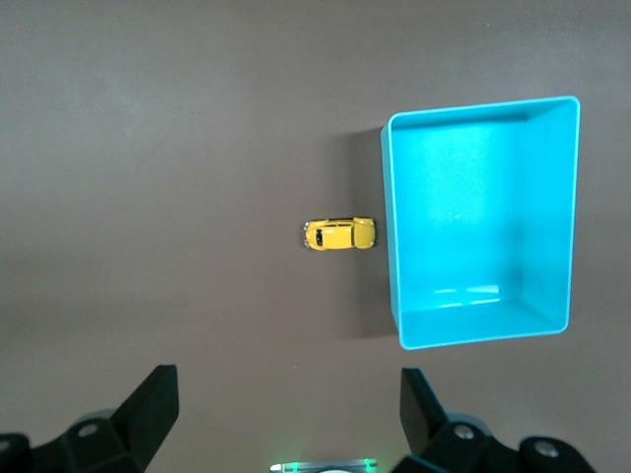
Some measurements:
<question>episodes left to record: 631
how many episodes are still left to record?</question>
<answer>631 episodes</answer>
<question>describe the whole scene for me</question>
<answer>A small yellow toy car sits on a plain grey-brown surface, just left of an empty bright blue bin. Two black gripper fingers reach in from the bottom corners, and part of something with green lights shows at the bottom edge between them.</answer>
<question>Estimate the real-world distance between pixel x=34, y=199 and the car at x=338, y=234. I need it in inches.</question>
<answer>It comes to 18.3 inches.</answer>
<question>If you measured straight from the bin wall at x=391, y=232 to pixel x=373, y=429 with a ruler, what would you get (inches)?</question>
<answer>I get 15.0 inches.</answer>
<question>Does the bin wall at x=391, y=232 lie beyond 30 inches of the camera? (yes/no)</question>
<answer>no</answer>
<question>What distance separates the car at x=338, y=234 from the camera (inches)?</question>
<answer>It's about 22.0 inches away.</answer>
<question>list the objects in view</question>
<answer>yellow toy car, blue bin, black gripper fingers</answer>
